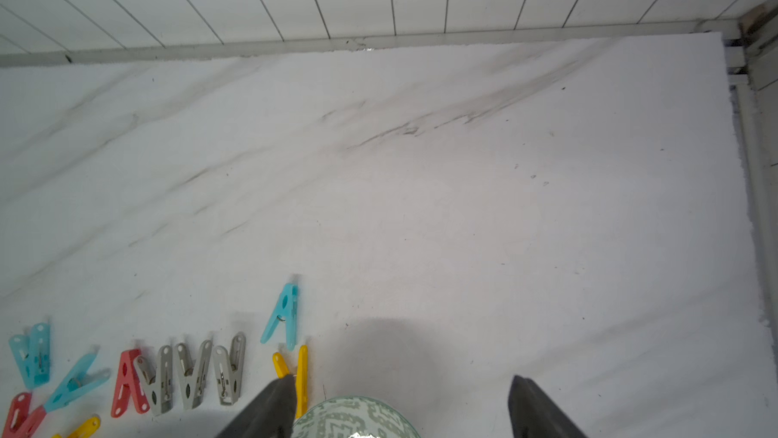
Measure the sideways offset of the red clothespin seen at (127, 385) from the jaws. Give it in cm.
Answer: left by 26.7
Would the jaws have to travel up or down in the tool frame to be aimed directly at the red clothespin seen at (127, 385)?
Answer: down
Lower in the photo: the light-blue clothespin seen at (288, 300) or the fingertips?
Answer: The fingertips
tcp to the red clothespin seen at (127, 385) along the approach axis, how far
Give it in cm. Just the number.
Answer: 12.1
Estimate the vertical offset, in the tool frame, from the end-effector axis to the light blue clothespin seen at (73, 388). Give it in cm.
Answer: down by 16.9
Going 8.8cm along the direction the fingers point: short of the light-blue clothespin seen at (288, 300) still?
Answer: Yes
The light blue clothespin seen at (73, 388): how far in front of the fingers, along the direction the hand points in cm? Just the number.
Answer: 12.3
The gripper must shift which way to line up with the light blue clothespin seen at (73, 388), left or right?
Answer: left
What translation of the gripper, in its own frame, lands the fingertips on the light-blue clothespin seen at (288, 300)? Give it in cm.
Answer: left by 11.0; down by 8.9; forward by 15.3
